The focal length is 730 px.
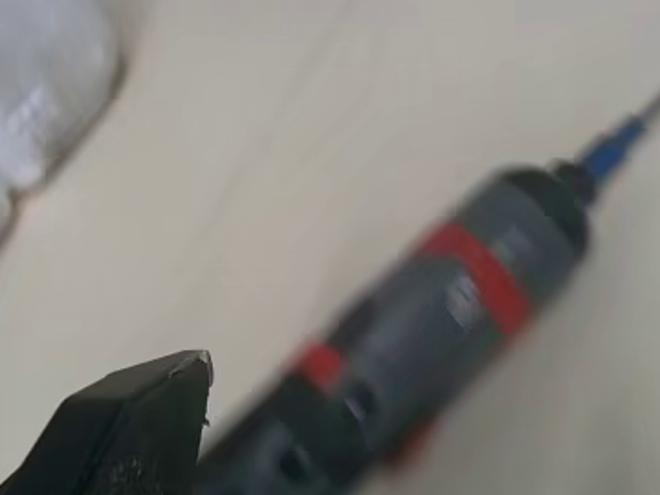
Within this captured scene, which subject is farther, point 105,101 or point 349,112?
point 105,101

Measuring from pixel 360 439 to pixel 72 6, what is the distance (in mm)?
189

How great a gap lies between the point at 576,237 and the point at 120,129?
182 mm

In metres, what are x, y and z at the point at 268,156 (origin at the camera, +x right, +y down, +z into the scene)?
(-0.020, -0.030, 0.250)

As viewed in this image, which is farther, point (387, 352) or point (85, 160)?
point (85, 160)

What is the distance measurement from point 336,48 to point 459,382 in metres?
0.156

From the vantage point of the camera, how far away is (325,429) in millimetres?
147

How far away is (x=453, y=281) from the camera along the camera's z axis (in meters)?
0.157

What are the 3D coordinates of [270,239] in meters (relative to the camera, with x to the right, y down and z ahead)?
(-0.018, -0.002, 0.228)

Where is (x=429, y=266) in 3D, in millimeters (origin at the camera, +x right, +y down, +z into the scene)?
(22, 4, 160)

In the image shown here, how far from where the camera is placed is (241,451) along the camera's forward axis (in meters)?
0.147

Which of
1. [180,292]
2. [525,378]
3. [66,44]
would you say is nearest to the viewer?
[525,378]

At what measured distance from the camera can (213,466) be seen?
0.147 meters

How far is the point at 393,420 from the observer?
0.151 m

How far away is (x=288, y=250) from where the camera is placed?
0.730 ft

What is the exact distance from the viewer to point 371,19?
10.87 inches

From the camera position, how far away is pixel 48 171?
27.0 centimetres

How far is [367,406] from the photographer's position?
0.149 meters

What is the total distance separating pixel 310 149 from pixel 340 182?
0.066 ft

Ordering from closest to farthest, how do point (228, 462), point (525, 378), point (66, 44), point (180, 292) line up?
point (228, 462) → point (525, 378) → point (180, 292) → point (66, 44)

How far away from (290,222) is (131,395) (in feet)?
0.500

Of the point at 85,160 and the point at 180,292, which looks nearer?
the point at 180,292

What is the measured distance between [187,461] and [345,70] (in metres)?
0.194
